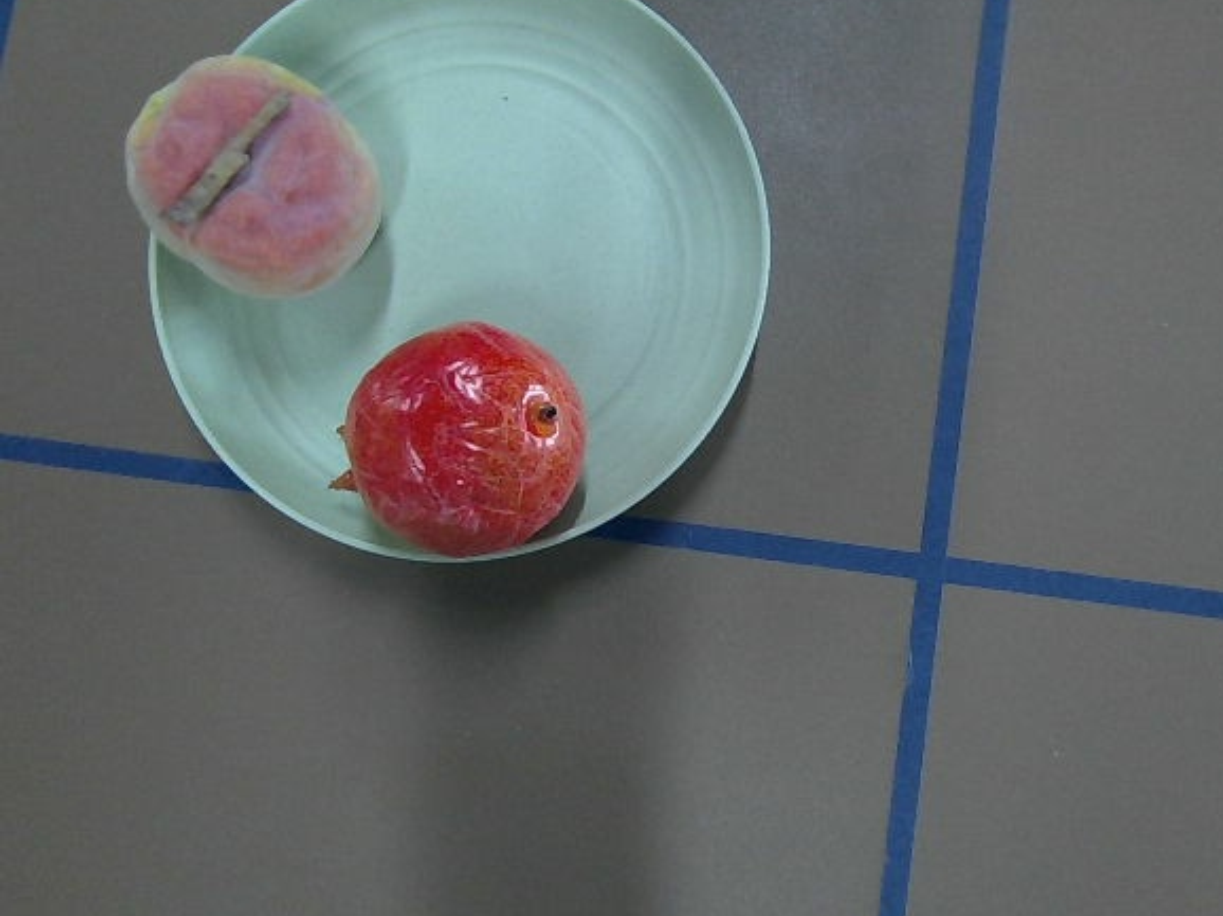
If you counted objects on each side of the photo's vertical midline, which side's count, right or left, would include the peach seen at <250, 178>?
left
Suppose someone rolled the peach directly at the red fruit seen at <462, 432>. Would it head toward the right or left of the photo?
right
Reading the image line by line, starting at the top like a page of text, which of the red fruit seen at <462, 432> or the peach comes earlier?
the peach
